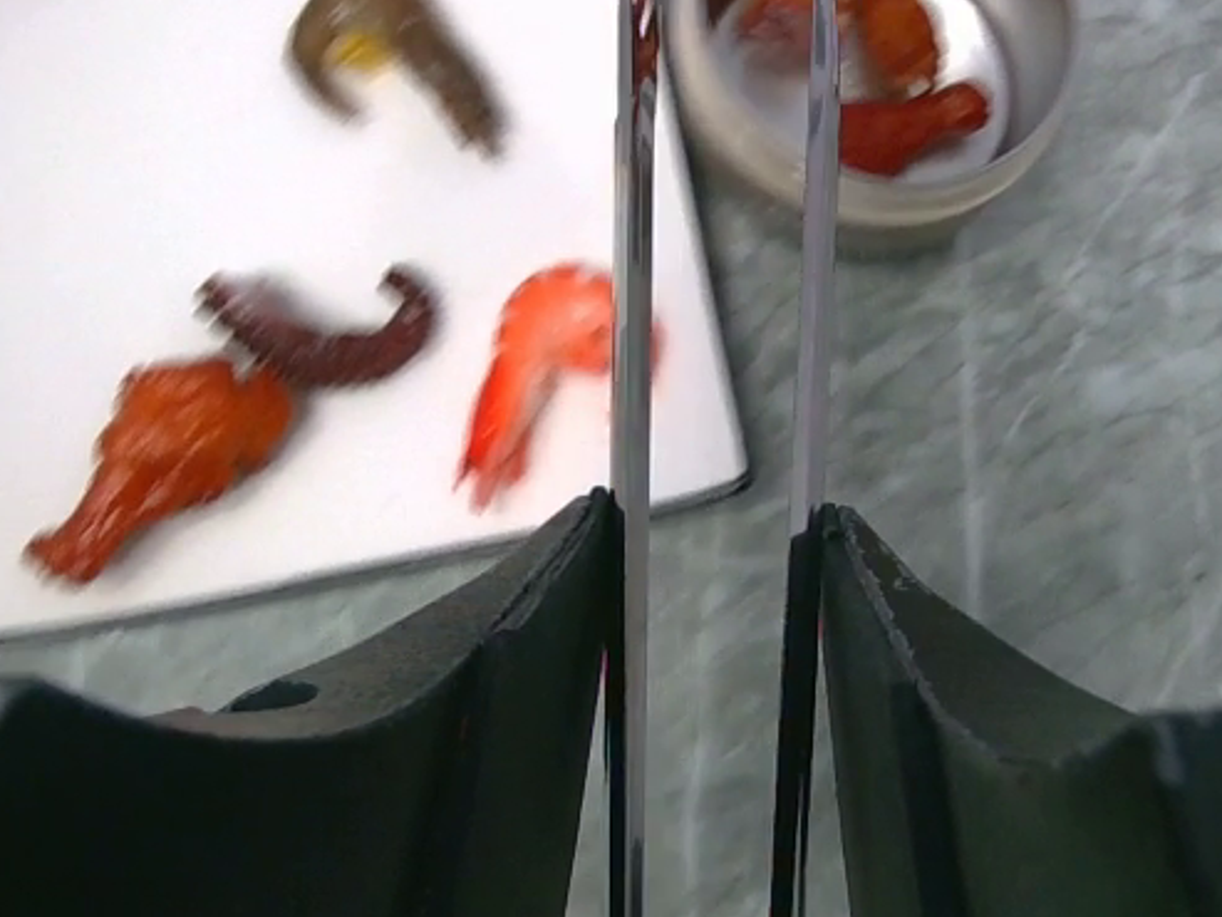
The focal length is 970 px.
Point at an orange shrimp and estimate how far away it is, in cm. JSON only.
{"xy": [536, 365], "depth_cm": 27.3}
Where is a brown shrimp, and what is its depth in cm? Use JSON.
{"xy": [400, 43], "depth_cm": 29.0}
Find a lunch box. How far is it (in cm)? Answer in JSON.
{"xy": [945, 199], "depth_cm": 26.5}
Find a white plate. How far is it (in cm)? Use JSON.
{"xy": [115, 55], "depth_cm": 28.1}
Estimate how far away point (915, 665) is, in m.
0.085
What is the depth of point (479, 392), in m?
0.271
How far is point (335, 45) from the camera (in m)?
0.290
